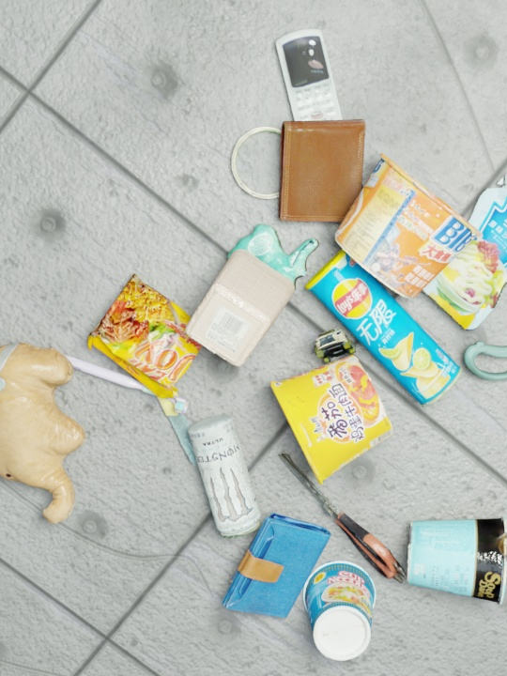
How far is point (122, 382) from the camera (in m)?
1.065
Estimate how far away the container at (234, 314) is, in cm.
101.5
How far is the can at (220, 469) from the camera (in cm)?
108.4
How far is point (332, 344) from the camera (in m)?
1.029
